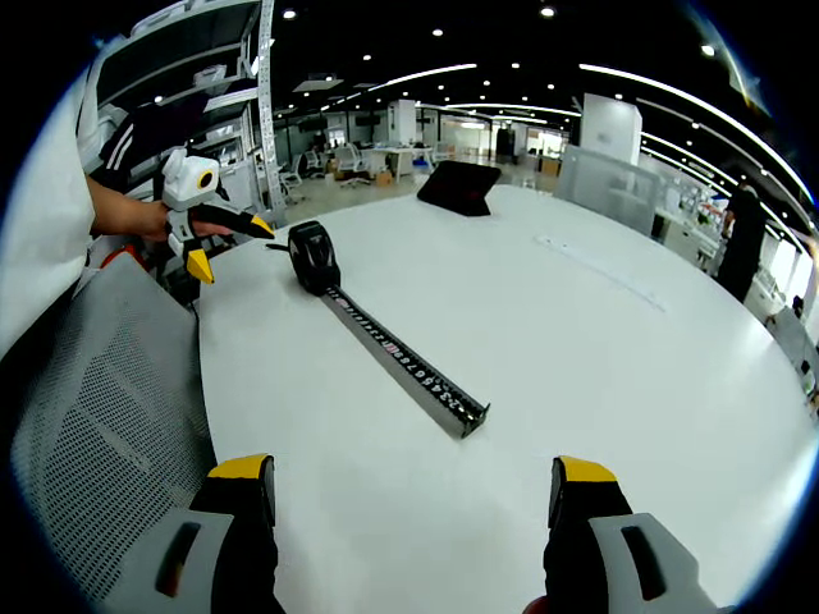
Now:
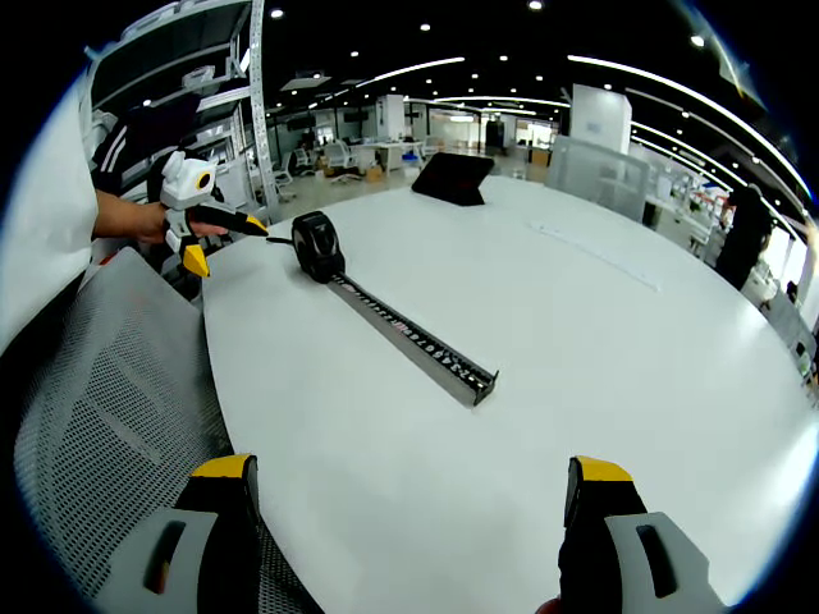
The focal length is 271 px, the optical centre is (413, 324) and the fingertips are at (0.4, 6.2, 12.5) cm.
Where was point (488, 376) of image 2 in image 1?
[479, 407]
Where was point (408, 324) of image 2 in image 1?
[400, 346]
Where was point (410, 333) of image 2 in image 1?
[400, 356]
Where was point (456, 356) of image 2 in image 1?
[446, 384]
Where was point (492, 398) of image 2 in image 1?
[480, 431]
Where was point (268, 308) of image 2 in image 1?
[260, 320]
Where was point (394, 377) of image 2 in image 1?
[381, 403]
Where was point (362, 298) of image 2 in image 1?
[355, 315]
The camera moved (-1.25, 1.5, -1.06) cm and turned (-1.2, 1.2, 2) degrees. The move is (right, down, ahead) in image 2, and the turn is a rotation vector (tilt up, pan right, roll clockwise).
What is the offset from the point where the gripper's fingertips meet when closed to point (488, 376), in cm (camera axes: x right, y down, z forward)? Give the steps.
Same point in image 1: (479, 407)
Lens distortion: too large to triangulate
Estimated depth: about 20.0 cm
Right of the camera: about 5.8 cm
Down from the camera: about 4.0 cm
From the fingertips = (right, down, depth) - fingertips = (5.8, 4.0, 20.0) - (0.4, 6.2, 12.5) = (5.4, -2.2, 7.5) cm
Between the fingers? no
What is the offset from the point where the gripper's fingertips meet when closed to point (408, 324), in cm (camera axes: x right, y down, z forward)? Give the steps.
Same point in image 1: (400, 346)
Lens distortion: small
With the camera's turn undone = (400, 346) rotated by (1.2, -1.2, -2) degrees = (395, 341)
Parallax in y = 341 - 324 = 17 px
Pixels from centre = 341 - 324 = 17 px
Depth = (focal length * move down - pixels from centre * move ahead) / parallax = (271 * 1.5 - 17 * (-1.06)) / 17 = (406.5 - (-18.02)) / 17 = 424.52 / 17 = 25.0 cm
Right of the camera = (x - centre x) * depth / focal length = (408 - 413) * 25.0 / 271 = -0.5 cm
Down from the camera = (y - centre y) * depth / focal length = (324 - 324) * 25.0 / 271 = 0.0 cm
From the fingertips = (right, down, depth) - fingertips = (-0.5, 0.0, 25.0) - (0.4, 6.2, 12.5) = (-0.9, -6.2, 12.5) cm
Between the fingers? no
